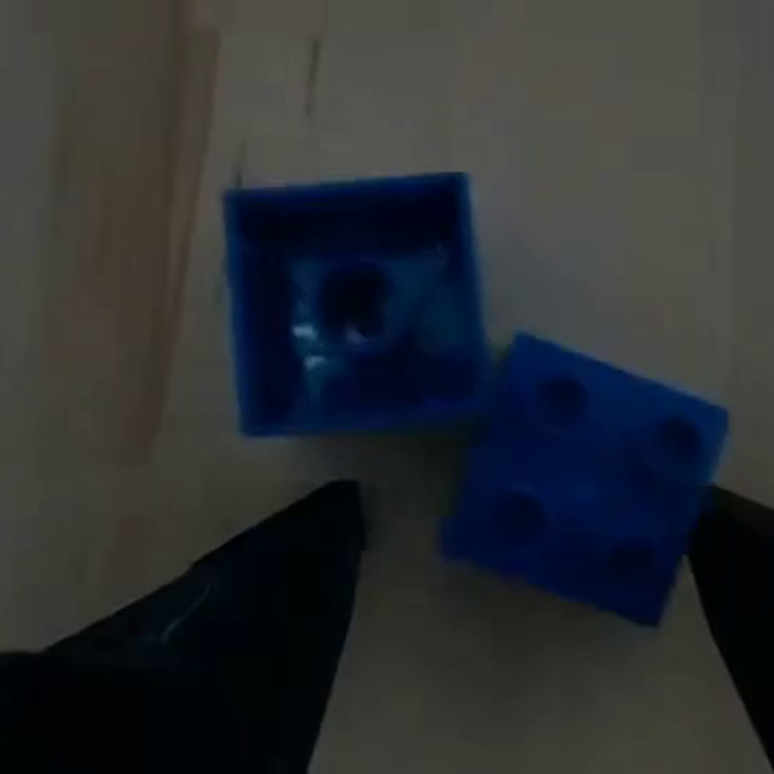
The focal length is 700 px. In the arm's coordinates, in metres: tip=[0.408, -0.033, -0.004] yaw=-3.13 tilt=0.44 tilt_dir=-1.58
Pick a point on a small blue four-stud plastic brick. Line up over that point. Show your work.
Small blue four-stud plastic brick: pixel (594, 454)
Spot straight below the gripper: (531, 508)
Error right in the picture: about 0.007 m
Error up in the picture: about 0.008 m
Picture right, in the arm's axes = (cos(yaw), sin(yaw)) = (cos(-3.13), sin(-3.13)) = (-1.000, -0.012)
Picture up, in the arm's axes = (-sin(yaw), cos(yaw)) = (0.012, -1.000)
Move = error right * picture right + error up * picture up = 0.007 * (-1.000, -0.012) + 0.008 * (0.012, -1.000) = (-0.007, -0.008) m
New position = tip + move = (0.408, -0.033) + (-0.007, -0.008) = (0.401, -0.041) m
Distance to move = sqrt((-0.007)^2 + (-0.008)^2) = 0.011 m
Lined up already (within 0.02 m)? 0.011 < 0.02, so yes
